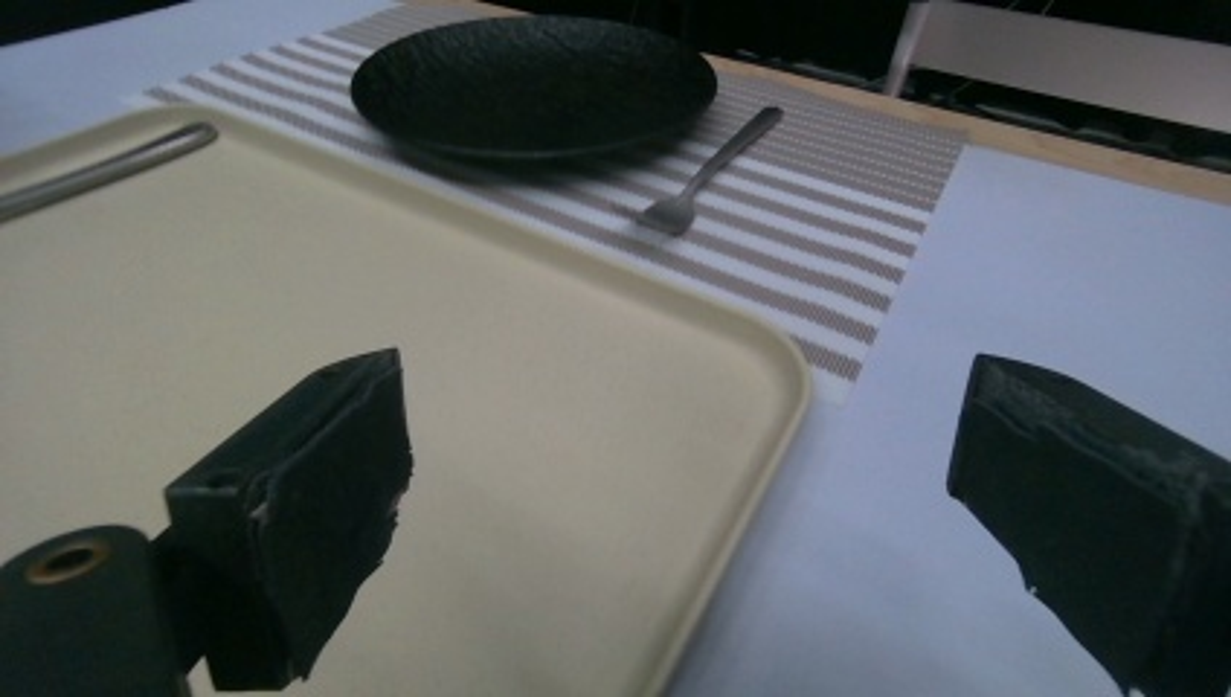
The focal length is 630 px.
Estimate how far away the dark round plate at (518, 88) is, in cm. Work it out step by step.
True size ≈ 20.2 cm
Edge pixels: (352, 99), (711, 76)
Size in the image = √((711 − 352)² + (99 − 76)²) = 360 px
Distance from the camera = focal length × true size / size in the image = 630 × 20.2 / 360 = 35.4 cm
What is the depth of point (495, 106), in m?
0.366
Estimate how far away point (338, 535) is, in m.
0.072
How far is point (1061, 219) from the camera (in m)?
0.310
